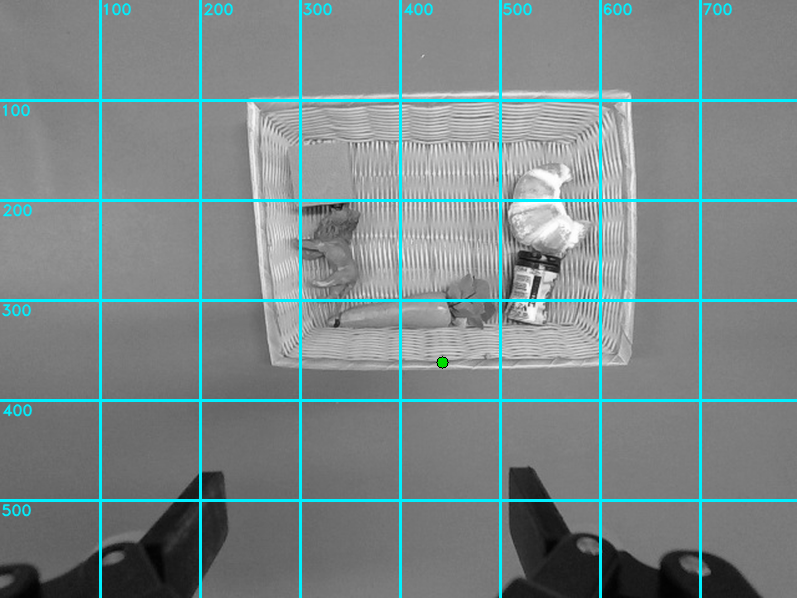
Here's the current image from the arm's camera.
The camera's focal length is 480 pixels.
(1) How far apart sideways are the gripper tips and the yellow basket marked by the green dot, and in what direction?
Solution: Right by 5.9 cm.
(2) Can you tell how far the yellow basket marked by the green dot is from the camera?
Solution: Approx. 52.3 cm.
